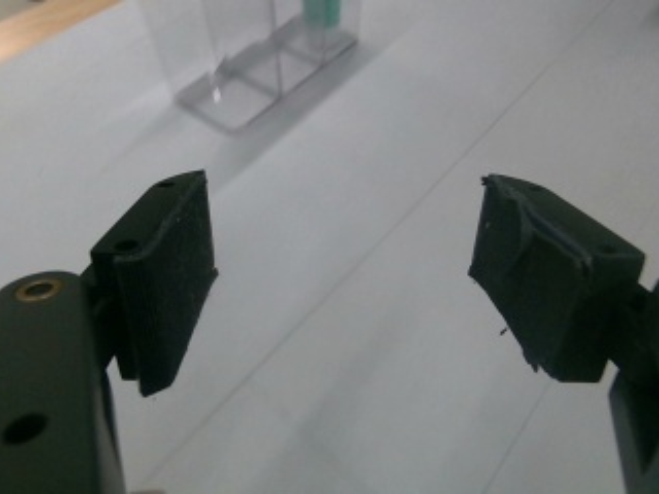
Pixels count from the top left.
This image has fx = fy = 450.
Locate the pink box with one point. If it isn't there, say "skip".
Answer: skip
